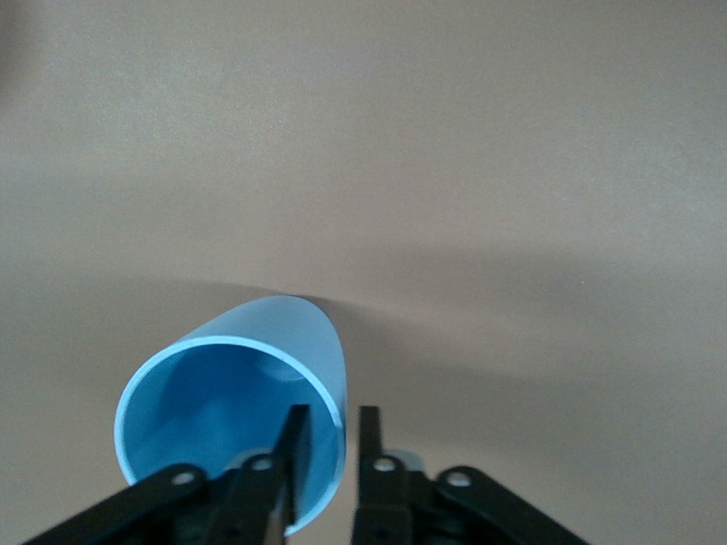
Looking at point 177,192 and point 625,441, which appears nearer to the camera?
point 177,192

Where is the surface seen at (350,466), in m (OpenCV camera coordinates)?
(-0.010, 0.115, 0.263)

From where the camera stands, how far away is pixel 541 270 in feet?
0.783

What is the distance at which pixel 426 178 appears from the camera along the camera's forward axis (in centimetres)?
23.0

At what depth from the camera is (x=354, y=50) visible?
0.715 feet

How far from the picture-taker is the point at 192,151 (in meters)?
0.229

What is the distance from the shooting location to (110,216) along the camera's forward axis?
23.6 cm

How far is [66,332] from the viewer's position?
0.820 ft

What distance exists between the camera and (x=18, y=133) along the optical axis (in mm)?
228

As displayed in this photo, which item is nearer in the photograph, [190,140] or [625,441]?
[190,140]

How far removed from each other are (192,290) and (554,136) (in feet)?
0.689

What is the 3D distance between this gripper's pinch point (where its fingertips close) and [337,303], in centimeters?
9.1

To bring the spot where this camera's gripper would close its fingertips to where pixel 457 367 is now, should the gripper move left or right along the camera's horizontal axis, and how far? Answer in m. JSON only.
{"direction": "right", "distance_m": 0.062}

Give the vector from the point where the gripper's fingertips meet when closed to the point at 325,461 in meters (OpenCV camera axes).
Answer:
(-0.005, 0.011, 0.002)

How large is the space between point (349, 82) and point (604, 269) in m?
0.168

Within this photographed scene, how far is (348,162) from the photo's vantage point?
0.750ft

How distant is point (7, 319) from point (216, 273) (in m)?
0.126

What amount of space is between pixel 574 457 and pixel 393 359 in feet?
0.411

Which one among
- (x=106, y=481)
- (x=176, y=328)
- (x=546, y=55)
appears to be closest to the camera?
(x=546, y=55)

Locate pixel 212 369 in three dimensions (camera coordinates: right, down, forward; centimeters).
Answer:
(-7.4, 4.6, 21.1)

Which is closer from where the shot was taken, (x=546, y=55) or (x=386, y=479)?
(x=386, y=479)

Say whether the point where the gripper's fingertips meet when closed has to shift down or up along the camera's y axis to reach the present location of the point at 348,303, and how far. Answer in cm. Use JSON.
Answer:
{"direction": "up", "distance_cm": 4.3}

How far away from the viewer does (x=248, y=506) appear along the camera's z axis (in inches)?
3.77

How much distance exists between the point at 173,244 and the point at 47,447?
0.153m

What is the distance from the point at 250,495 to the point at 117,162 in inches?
7.83

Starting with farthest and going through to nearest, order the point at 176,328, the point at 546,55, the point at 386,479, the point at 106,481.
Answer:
1. the point at 106,481
2. the point at 176,328
3. the point at 546,55
4. the point at 386,479

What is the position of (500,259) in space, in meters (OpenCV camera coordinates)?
(0.072, -0.008, 0.238)
